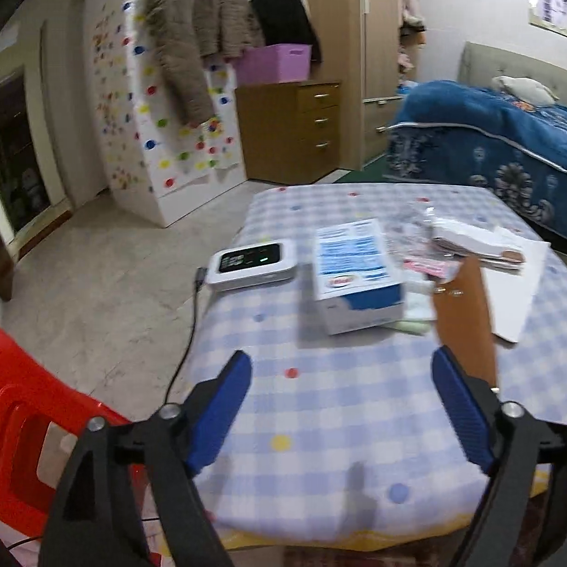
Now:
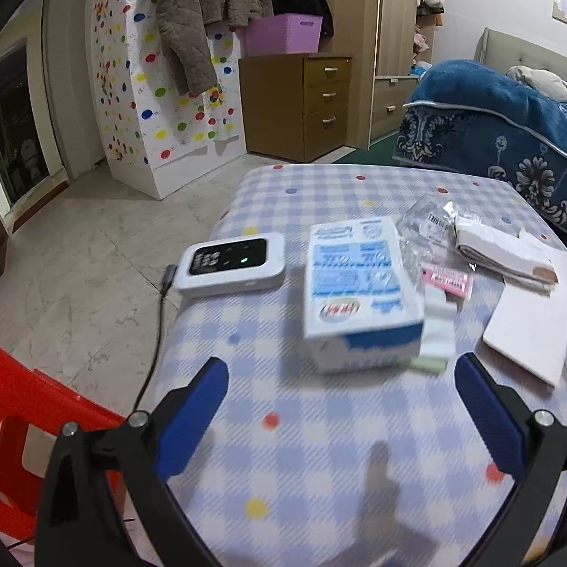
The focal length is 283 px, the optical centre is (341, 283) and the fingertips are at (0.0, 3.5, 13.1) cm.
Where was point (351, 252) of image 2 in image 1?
[347, 246]
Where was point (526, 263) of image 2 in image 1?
[496, 248]
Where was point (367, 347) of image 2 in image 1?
[363, 308]
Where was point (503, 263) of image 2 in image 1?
[475, 250]
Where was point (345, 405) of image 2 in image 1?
[350, 358]
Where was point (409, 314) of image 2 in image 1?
[393, 280]
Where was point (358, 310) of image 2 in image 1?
[355, 280]
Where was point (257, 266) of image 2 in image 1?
[274, 263]
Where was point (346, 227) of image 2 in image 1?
[342, 229]
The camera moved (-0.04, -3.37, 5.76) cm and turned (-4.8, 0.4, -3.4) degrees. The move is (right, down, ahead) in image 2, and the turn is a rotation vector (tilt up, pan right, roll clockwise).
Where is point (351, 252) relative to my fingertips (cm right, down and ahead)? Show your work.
Match in image 1: (347, 246)
Lens distortion: small
Corrected for the turn = (347, 246) rotated by (4.8, -0.4, 3.4) degrees = (348, 222)
Disparity in y = 222 - 252 = -30 px
Pixels from centre = 222 - 283 = -61 px
Depth = (focal length * move down - pixels from centre * move ahead) / disparity = (283 * (-3.37) - (-61) * 5.76) / (-30) = (-953.71 - (-351.36)) / (-30) = -602.35 / (-30) = 20.1 cm
Right of the camera = (x - centre x) * depth / focal length = (351 - 341) * 20.1 / 283 = 0.7 cm
Down from the camera = (y - centre y) * depth / focal length = (252 - 283) * 20.1 / 283 = -2.2 cm
From the fingertips = (right, down, depth) - fingertips = (0.7, -2.2, 20.1) - (0.0, 3.5, 13.1) = (0.7, -5.7, 7.0) cm
Would the fingertips close on that exact spot? no
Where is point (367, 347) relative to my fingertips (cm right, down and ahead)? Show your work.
Match in image 1: (363, 308)
Lens distortion: small
Corrected for the turn = (363, 308) rotated by (4.8, -0.4, 3.4) degrees = (360, 285)
Disparity in y = 285 - 347 = -62 px
Pixels from centre = 285 - 283 = 2 px
Depth = (focal length * move down - pixels from centre * move ahead) / disparity = (283 * (-3.37) - 2 * 5.76) / (-62) = (-953.71 - 11.52) / (-62) = -965.23 / (-62) = 15.6 cm
Right of the camera = (x - centre x) * depth / focal length = (367 - 341) * 15.6 / 283 = 1.4 cm
Down from the camera = (y - centre y) * depth / focal length = (347 - 283) * 15.6 / 283 = 3.5 cm
From the fingertips = (right, down, depth) - fingertips = (1.4, 3.5, 15.6) - (0.0, 3.5, 13.1) = (1.4, 0.0, 2.5) cm
Would the fingertips close on that exact spot? no
